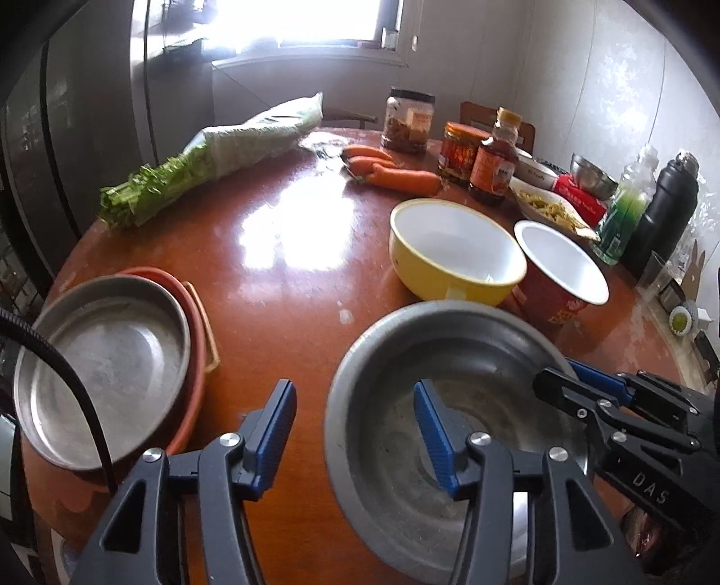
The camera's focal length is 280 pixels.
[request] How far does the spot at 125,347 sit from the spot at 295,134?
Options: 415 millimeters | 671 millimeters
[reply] 415 millimeters
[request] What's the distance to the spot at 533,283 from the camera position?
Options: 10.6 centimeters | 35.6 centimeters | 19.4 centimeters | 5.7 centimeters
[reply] 19.4 centimeters
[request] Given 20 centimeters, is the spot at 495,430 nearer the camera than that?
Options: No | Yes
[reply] Yes
